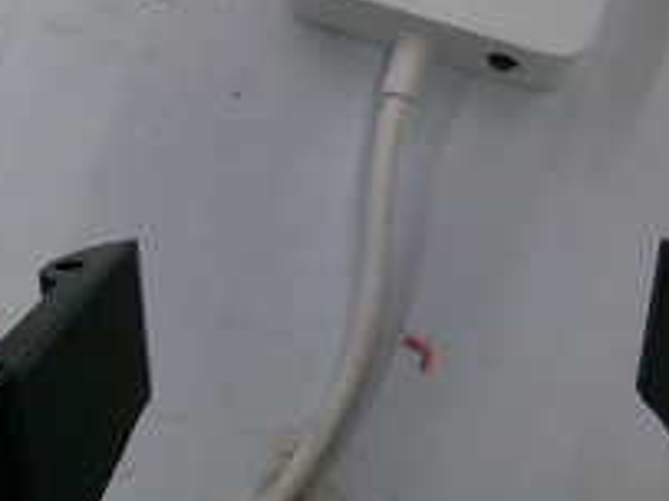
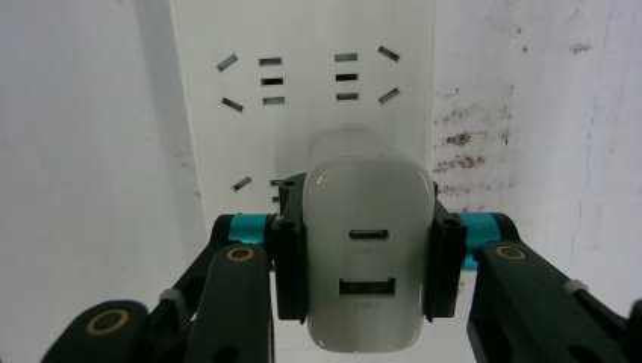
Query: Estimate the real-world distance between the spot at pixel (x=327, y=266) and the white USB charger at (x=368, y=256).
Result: ~1.0 cm
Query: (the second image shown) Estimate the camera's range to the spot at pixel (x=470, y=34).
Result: ~13.4 cm
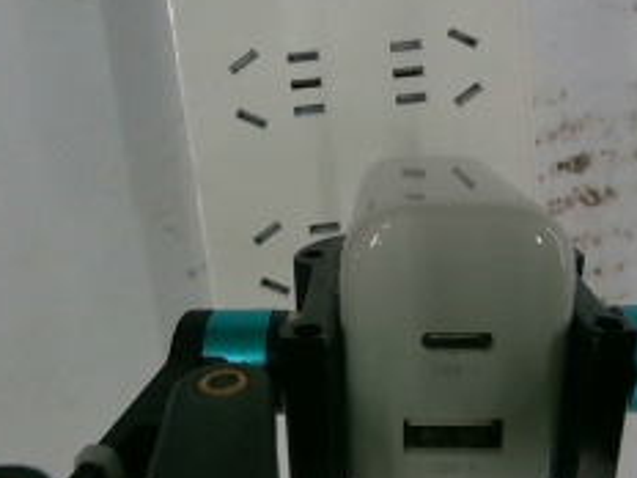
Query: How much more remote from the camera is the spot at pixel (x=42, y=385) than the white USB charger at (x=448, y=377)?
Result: ~10.9 cm
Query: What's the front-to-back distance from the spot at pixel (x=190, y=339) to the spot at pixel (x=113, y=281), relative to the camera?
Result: ~9.6 cm
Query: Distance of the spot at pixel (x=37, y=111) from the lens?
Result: ~17.8 cm
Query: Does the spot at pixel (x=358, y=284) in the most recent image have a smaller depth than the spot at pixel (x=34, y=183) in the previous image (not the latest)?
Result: yes
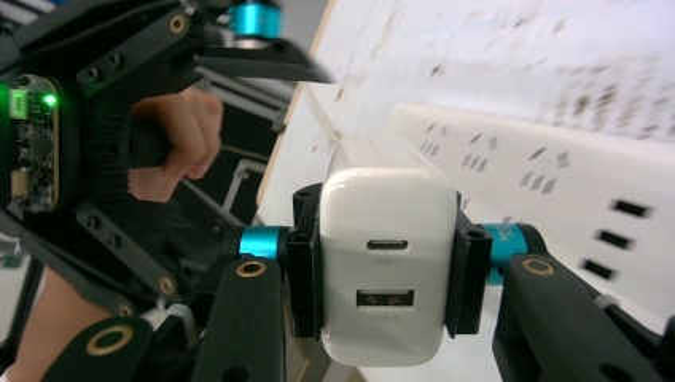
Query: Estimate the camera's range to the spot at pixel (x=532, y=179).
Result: ~17.6 cm
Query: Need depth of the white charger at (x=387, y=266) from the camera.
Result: ~8.1 cm
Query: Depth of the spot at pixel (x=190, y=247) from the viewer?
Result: ~13.4 cm
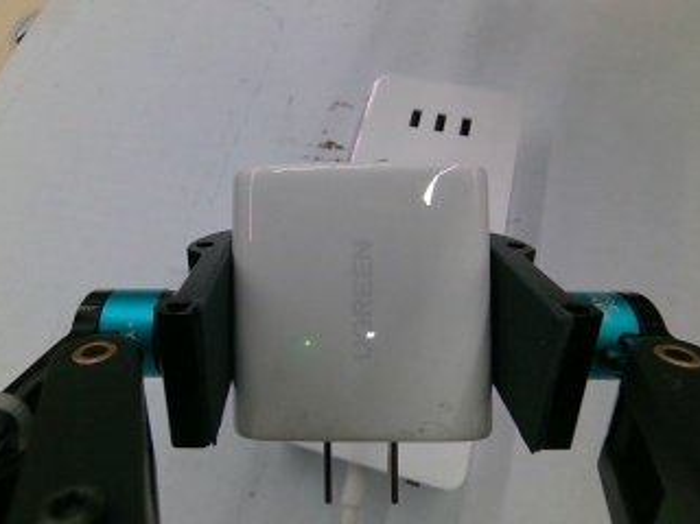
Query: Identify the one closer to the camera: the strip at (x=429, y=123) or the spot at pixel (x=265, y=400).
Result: the spot at pixel (x=265, y=400)
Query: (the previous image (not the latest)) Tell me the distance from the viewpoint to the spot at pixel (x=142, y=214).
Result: ~13.4 cm
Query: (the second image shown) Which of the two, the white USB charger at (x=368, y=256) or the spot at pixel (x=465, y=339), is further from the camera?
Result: the spot at pixel (x=465, y=339)
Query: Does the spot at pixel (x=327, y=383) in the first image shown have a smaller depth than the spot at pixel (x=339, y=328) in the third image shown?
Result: no
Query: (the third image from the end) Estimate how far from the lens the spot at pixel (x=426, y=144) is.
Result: ~14.8 cm
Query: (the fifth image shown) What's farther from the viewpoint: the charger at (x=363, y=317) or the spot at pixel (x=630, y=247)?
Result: the spot at pixel (x=630, y=247)
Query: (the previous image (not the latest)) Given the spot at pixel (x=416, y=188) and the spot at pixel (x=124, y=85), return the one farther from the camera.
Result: the spot at pixel (x=124, y=85)
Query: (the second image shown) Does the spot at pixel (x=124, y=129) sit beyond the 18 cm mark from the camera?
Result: no
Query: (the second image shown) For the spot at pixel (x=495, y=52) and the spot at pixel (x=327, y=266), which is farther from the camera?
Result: the spot at pixel (x=495, y=52)
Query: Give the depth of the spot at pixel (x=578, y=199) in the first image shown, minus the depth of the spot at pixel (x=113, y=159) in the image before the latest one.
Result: 7.0 cm
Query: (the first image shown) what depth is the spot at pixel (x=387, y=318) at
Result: ~21.0 cm
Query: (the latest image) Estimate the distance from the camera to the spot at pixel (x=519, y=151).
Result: ~29.6 cm
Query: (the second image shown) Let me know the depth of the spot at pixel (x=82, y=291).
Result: ~16.4 cm
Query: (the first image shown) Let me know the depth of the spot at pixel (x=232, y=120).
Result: ~21.7 cm
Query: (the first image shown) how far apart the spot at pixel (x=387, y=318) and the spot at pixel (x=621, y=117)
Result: ~8.9 cm
